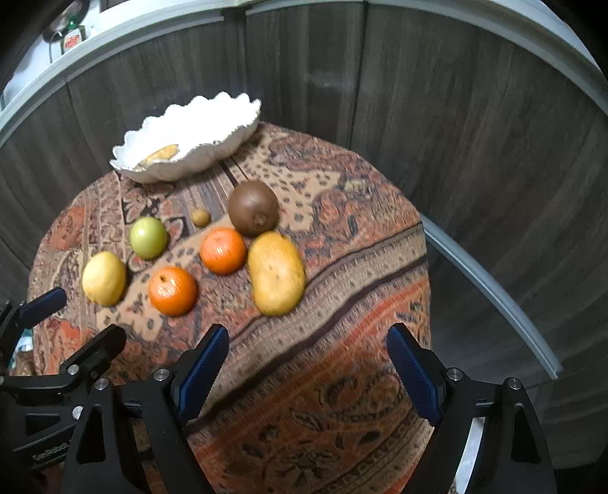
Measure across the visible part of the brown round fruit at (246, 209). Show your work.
Physical size ~ 5.4 cm
Edges: (229, 217), (276, 197)
Apparent size = sqrt((276 - 229)**2 + (217 - 197)**2) = 51 px
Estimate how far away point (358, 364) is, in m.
0.170
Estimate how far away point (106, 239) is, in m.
0.253
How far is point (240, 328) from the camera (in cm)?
19.6
